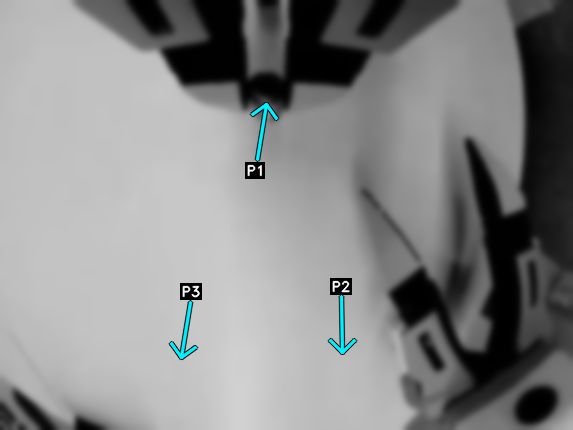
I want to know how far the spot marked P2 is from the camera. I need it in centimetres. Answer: 19.7 cm
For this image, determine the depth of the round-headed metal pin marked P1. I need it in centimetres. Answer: 11.0 cm
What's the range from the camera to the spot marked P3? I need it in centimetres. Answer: 19.7 cm
